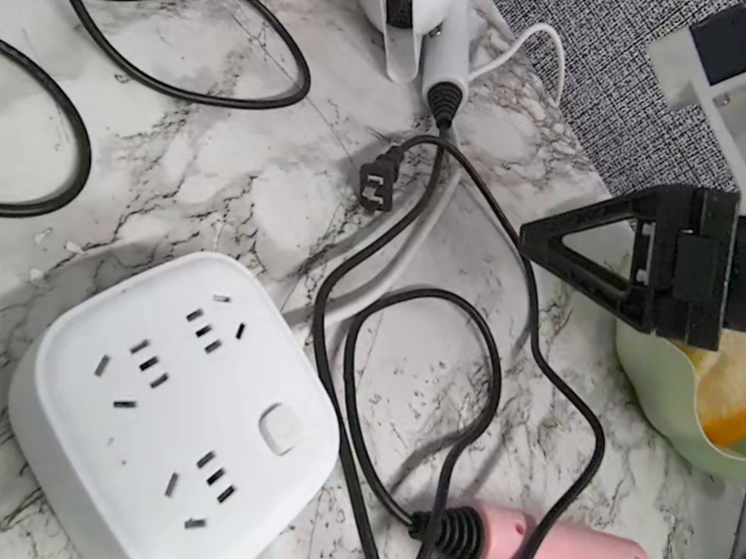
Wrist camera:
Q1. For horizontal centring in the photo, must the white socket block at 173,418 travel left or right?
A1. right

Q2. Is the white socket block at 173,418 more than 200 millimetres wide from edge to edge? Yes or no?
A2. No

